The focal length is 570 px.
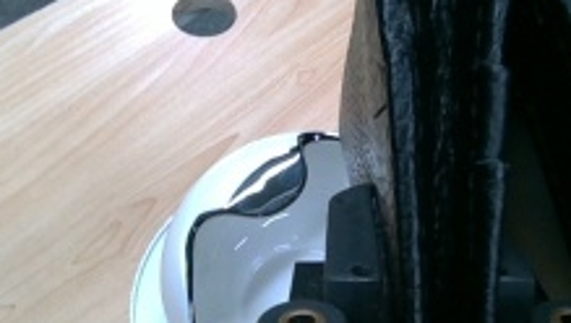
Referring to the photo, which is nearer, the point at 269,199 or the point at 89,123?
the point at 269,199

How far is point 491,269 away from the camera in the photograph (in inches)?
2.79

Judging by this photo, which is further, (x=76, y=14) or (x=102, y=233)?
(x=76, y=14)

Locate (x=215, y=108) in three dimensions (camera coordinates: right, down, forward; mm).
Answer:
(-48, -37, 412)

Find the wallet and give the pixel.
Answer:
(473, 123)

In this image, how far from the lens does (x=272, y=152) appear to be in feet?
0.83

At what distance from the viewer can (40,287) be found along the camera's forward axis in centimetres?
33.4

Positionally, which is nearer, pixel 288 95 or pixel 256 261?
pixel 256 261

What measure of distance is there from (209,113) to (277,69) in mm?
65

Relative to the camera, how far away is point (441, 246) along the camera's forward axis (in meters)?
0.08

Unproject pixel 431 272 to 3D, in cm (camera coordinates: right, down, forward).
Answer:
(2.0, 1.5, 7.6)

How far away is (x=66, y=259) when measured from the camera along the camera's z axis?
344 mm

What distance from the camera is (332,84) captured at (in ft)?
1.41

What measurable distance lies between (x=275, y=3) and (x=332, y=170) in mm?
250

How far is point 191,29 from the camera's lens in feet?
1.49

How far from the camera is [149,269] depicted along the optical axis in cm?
33.2

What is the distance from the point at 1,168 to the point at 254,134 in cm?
16.1

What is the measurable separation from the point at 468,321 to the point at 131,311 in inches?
10.77
